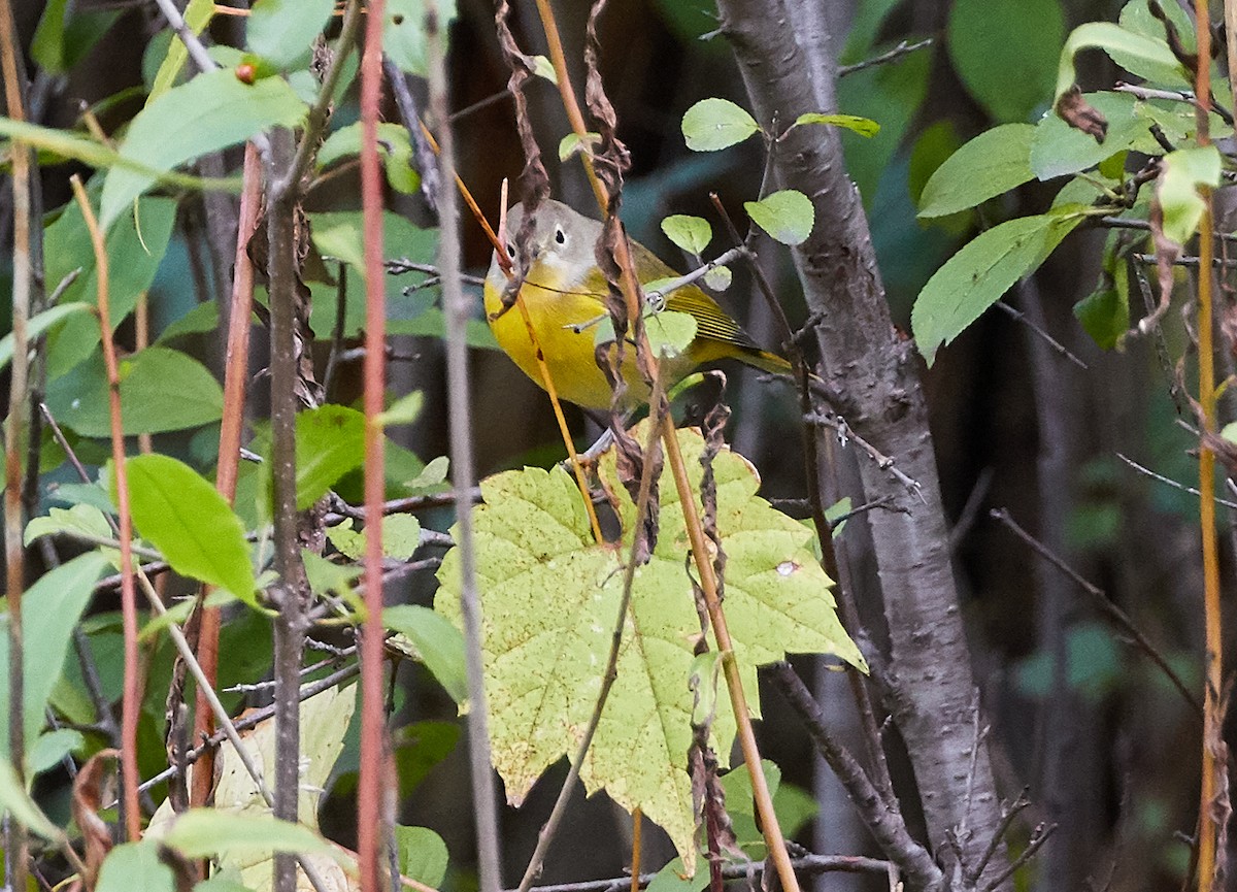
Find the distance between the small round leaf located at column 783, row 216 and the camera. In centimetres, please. about 65.8 cm
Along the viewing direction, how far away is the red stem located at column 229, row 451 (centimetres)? about 59.3 cm
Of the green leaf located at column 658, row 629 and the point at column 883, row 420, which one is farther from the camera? the point at column 883, row 420
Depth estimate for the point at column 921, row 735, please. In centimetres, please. about 83.3 cm
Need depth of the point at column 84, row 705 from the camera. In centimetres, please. about 88.1 cm
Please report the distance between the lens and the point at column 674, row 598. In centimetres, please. about 64.4 cm
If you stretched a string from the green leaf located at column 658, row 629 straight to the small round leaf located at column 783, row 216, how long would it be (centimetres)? about 14.6 cm
